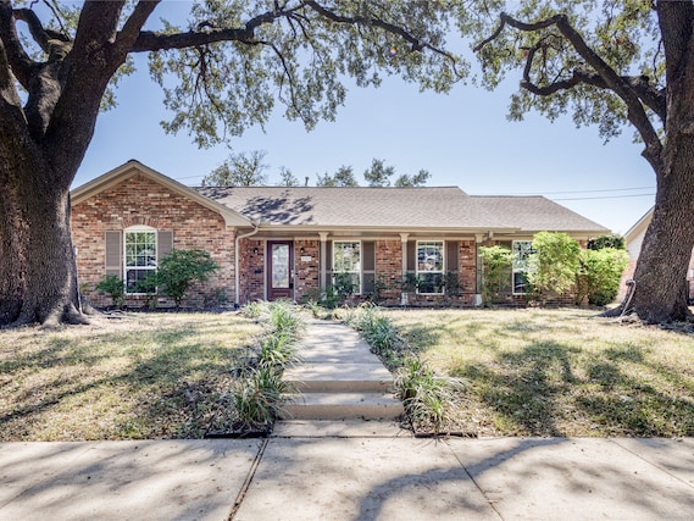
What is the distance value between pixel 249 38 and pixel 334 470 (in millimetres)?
9978

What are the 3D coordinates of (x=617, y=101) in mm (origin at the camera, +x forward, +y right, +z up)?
(11085, 7625, 4463)

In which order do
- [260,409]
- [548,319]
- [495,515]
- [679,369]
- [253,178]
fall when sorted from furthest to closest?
[253,178], [548,319], [679,369], [260,409], [495,515]

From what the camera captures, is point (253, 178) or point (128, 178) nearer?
point (128, 178)

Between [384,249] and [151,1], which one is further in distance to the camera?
[384,249]

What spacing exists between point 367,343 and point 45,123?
22.8 feet

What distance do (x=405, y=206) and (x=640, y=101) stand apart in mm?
7026

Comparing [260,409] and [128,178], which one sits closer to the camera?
[260,409]

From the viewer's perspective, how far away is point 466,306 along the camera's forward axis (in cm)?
1232

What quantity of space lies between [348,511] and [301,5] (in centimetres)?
1112

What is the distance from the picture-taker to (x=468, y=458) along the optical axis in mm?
2725

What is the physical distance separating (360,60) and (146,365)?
32.6ft

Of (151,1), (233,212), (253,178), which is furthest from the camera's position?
(253,178)

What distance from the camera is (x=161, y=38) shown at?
28.6 ft

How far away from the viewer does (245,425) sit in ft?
10.4

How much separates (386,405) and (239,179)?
92.9ft

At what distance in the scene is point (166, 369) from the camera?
439 cm

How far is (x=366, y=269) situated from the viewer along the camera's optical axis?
42.1ft

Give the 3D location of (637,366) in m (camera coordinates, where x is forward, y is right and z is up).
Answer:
(4.48, 3.31, -1.21)

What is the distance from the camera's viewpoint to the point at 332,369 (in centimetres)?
436

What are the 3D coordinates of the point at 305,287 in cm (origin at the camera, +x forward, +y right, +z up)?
(1270, -135, -88)

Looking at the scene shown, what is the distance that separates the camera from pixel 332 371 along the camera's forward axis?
4252 millimetres

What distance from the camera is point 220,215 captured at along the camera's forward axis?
11.6 meters
